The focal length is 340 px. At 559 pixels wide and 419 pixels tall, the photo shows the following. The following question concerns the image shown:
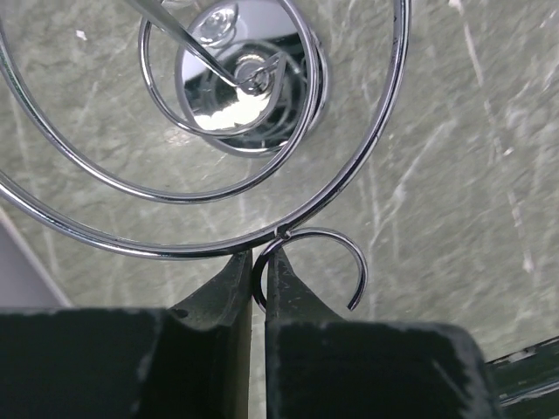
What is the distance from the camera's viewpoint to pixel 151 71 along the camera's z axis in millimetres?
327

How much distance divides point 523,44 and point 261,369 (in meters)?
0.412

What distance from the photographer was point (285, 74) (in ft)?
1.058

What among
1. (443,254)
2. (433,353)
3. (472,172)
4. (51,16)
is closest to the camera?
(433,353)

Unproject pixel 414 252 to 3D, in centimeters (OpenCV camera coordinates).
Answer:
(15.5, 4.7, 38.9)

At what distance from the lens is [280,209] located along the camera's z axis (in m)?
0.371

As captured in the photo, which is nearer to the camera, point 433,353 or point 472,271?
point 433,353

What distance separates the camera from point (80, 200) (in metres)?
0.362

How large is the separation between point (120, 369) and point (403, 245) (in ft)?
1.277

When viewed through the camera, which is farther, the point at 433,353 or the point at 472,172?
the point at 472,172

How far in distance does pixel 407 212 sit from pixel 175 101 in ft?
0.885

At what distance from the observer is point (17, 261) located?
0.383 m

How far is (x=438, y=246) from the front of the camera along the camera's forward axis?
38.8 cm

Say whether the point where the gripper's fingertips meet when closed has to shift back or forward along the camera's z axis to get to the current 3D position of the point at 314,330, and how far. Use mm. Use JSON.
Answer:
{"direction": "back", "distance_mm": 116}

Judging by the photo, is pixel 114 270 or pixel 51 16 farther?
pixel 114 270

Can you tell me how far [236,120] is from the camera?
333mm

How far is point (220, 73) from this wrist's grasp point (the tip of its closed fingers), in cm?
22.3

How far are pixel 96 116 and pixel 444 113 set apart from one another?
35.0cm

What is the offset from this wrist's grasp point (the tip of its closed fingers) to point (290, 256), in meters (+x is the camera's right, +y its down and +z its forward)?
(0.019, 0.032, 0.236)

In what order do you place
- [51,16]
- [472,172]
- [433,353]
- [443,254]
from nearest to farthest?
1. [433,353]
2. [51,16]
3. [472,172]
4. [443,254]

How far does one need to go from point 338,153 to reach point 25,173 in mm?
326

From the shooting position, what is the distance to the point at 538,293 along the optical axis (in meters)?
0.408

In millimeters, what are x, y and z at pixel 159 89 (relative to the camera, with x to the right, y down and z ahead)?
(-116, -119, 332)

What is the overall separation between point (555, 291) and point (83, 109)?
0.569 m

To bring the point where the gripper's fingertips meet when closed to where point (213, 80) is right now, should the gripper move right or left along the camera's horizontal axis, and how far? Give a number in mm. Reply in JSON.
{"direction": "left", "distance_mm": 56}

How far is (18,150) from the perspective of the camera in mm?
346

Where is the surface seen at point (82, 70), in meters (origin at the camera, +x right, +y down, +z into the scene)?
(-0.189, -0.136, 0.326)
